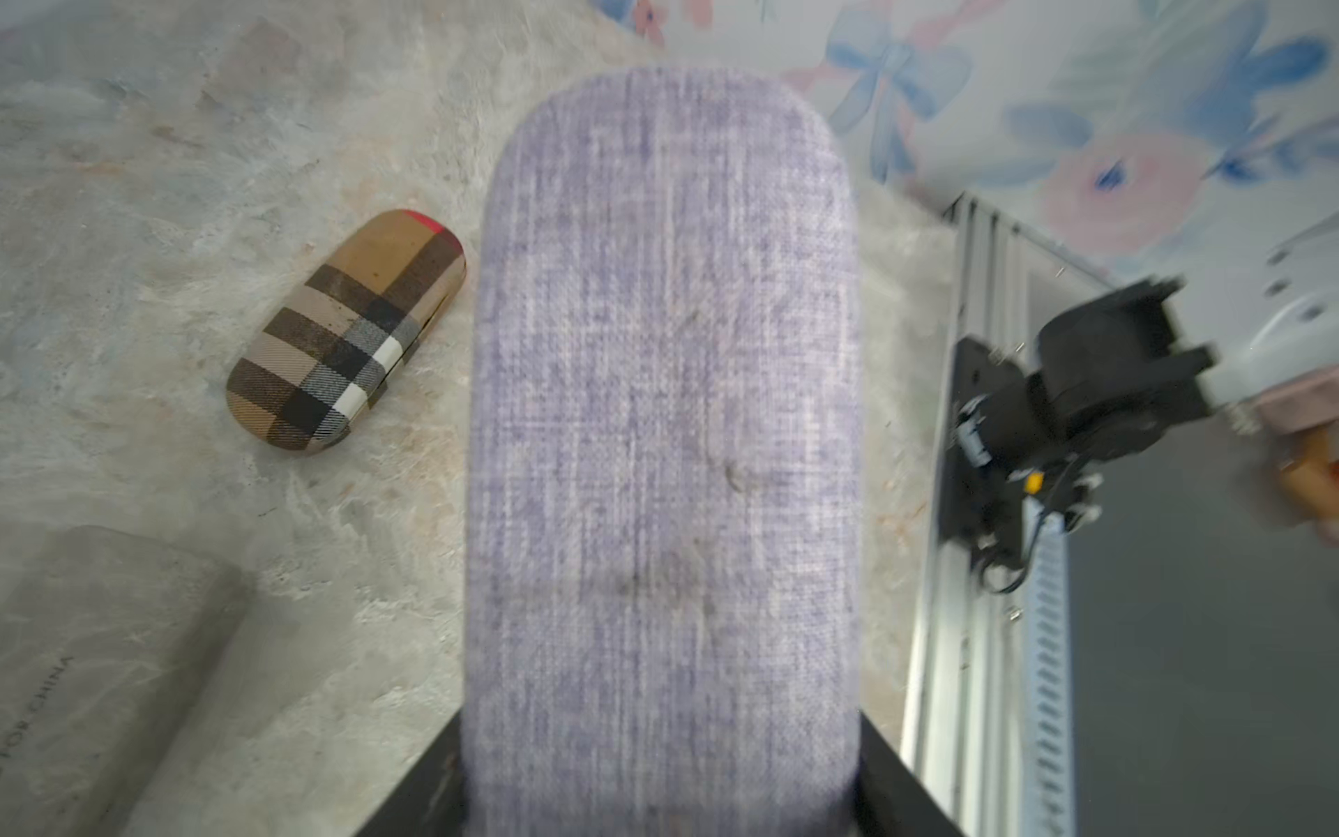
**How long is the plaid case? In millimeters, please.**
157 millimetres.

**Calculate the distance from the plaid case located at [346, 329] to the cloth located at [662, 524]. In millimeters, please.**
273 millimetres.

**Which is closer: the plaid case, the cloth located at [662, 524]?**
The cloth.

